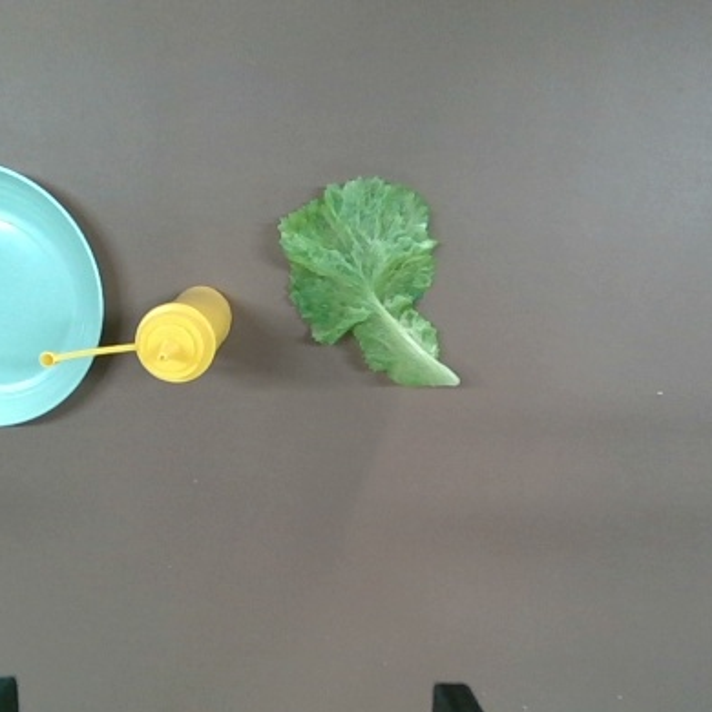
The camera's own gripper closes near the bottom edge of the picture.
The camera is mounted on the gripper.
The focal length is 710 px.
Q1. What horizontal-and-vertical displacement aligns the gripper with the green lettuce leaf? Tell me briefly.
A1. Approximately 2.8 in right and 6.3 in up.

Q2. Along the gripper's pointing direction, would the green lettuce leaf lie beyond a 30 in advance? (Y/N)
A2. N

